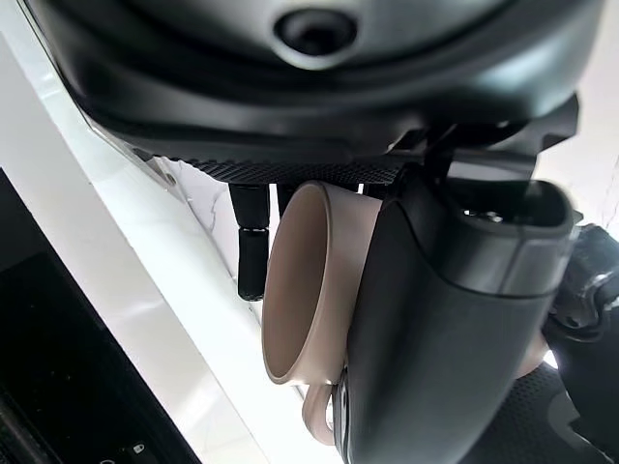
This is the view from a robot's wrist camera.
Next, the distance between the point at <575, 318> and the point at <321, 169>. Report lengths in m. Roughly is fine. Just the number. 0.12
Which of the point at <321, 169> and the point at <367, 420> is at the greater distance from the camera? point at <321, 169>
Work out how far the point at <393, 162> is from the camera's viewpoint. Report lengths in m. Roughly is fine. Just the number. 0.09
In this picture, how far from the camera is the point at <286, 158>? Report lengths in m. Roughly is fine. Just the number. 0.06
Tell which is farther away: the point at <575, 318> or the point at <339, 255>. point at <575, 318>
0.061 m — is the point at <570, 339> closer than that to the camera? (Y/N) N
